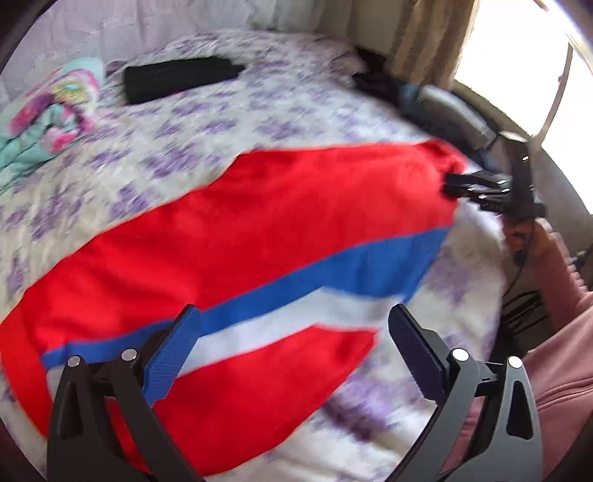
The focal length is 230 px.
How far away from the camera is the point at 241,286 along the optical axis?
0.13 m

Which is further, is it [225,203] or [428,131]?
[428,131]

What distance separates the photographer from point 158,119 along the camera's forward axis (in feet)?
0.88

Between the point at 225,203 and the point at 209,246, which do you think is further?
the point at 225,203

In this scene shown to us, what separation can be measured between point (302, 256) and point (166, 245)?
0.09m

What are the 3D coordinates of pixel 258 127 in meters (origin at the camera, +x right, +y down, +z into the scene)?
(-0.049, -0.162, 0.287)

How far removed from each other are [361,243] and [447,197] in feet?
0.64

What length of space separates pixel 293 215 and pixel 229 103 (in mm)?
285

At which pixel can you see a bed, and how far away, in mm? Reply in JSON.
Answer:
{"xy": [230, 122], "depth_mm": 285}

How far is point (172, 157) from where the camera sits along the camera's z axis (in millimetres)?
215

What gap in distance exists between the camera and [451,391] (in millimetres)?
44

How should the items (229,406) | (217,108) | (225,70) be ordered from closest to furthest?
(229,406) < (217,108) < (225,70)

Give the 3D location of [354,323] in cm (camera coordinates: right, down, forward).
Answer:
(3.9, 5.2, 13.9)

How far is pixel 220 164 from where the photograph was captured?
0.22 m

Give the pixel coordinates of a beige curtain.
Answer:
(426, 41)

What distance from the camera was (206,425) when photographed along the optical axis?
0.08 meters

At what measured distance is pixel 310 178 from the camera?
0.21 meters

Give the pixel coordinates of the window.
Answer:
(519, 67)

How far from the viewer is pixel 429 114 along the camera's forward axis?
45.6 cm

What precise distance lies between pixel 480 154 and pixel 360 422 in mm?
677
